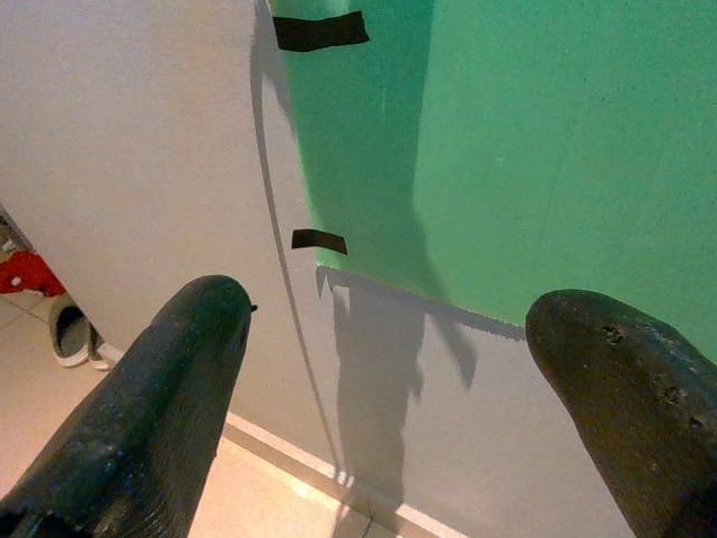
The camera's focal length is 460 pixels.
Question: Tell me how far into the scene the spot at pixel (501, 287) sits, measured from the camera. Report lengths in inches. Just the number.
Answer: 11.8

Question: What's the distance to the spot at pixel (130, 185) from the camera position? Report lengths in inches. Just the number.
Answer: 18.4

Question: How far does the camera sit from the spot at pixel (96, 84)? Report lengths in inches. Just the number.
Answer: 15.2

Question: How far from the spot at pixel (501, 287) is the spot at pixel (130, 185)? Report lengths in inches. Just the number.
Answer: 15.1

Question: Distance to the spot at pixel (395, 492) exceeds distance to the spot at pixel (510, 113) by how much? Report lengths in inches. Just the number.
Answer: 16.9

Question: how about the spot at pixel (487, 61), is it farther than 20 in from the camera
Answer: No

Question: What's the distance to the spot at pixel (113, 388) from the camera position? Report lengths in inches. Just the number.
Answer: 2.5

